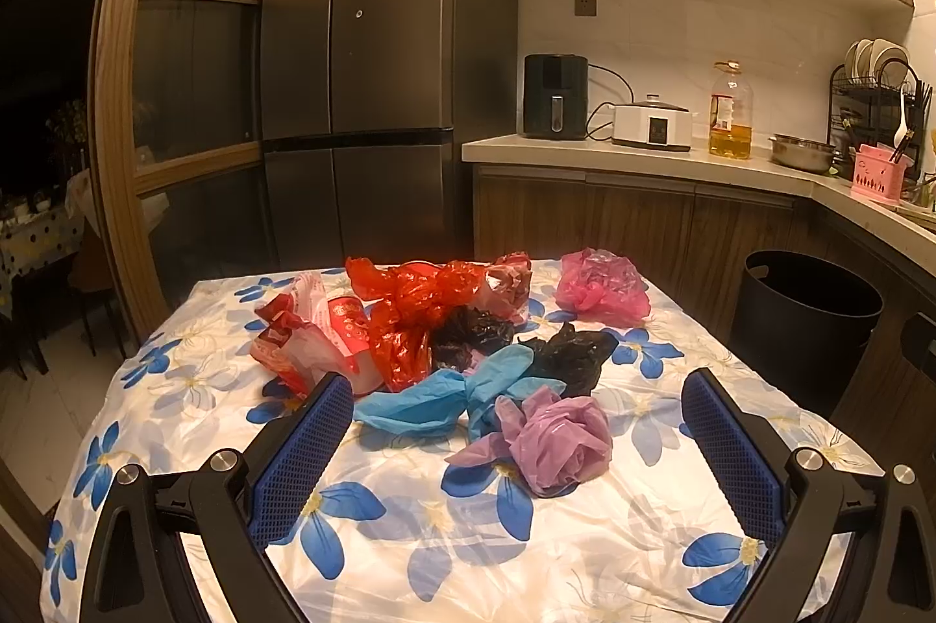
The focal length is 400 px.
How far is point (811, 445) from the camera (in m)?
0.270
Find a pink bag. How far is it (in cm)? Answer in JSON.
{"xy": [602, 288], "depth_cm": 47.3}
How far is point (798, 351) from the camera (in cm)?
38.1
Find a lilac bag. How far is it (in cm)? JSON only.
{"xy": [558, 443], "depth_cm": 25.1}
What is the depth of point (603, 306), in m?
0.473
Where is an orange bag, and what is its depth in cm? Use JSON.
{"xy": [414, 296], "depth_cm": 32.3}
